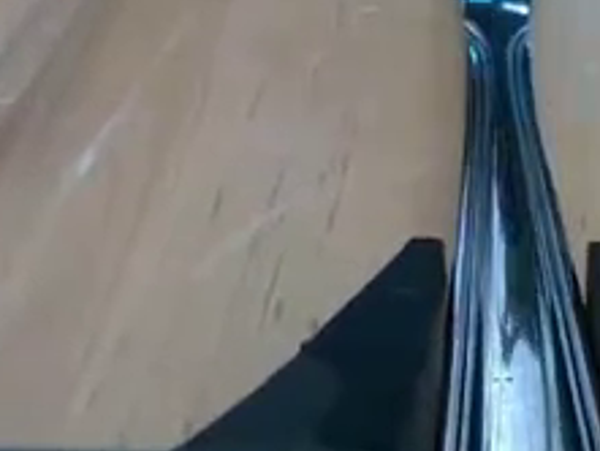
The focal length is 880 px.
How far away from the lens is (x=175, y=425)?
0.099 meters

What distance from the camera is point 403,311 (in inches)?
3.30

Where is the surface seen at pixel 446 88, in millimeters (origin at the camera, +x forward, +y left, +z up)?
(126, -21, 20)

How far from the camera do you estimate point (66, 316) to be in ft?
0.356

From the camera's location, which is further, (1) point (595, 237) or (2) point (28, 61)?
(2) point (28, 61)

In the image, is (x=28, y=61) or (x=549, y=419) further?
(x=28, y=61)

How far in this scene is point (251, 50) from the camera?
0.440ft

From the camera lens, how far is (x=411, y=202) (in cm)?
11.4

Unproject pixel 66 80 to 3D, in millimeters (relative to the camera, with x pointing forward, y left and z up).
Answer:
(133, 34, 22)

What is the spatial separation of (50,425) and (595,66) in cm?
8.8

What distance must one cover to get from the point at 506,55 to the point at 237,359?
0.192 ft

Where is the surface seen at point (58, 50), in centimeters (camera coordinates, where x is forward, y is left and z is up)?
(13.7, 3.6, 2.7)

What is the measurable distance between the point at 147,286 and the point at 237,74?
3.8 centimetres

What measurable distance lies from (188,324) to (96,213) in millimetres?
21

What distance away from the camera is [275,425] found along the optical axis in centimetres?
6.5

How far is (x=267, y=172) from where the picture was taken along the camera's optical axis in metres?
0.119

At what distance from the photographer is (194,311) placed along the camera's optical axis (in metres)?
0.108

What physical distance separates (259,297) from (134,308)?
15 millimetres

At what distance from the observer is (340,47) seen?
0.437 feet

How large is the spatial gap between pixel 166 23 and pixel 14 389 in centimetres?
6.2

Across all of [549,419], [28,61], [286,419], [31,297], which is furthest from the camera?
[28,61]

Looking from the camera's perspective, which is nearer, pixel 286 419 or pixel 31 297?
pixel 286 419

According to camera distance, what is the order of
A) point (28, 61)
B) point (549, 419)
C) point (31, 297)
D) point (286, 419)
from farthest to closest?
point (28, 61) → point (31, 297) → point (549, 419) → point (286, 419)
